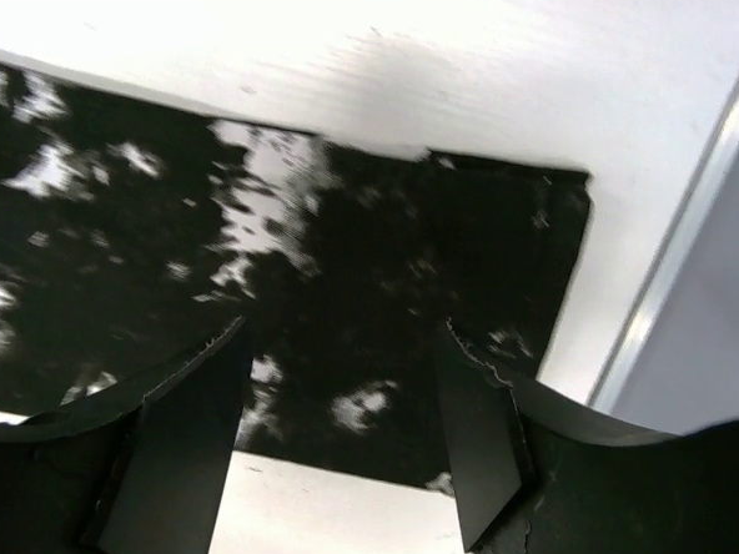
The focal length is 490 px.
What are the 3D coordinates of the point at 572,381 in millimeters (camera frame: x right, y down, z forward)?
(94, 48, 226)

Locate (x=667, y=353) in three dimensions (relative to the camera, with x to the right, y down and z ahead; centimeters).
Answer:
(13.4, 3.4, 21.9)

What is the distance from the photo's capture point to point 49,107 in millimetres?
188

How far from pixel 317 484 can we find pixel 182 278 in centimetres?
13.0

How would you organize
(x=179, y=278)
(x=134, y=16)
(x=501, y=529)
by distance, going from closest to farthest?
(x=501, y=529), (x=134, y=16), (x=179, y=278)

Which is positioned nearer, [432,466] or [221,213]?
[221,213]

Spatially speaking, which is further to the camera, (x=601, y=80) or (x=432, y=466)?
(x=432, y=466)

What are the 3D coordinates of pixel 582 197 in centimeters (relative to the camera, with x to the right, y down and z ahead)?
(8.4, -3.1, 19.3)

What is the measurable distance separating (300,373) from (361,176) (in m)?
0.10

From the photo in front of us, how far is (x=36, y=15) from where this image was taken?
6.93 inches

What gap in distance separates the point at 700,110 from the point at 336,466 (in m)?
0.22

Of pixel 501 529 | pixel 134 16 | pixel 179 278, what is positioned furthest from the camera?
pixel 179 278

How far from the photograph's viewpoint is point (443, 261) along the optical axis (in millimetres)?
206

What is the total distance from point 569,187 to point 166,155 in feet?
0.53

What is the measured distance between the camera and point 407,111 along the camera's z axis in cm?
18.4

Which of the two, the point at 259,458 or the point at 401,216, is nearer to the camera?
the point at 401,216

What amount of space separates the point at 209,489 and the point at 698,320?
20.9 cm

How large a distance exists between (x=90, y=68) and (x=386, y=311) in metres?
0.15

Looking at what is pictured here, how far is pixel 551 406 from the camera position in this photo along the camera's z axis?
0.09m

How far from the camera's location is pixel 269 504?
0.26m

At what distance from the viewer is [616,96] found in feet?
0.59

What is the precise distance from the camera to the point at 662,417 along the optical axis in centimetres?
23.1

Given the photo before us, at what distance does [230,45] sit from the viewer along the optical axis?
17.8cm
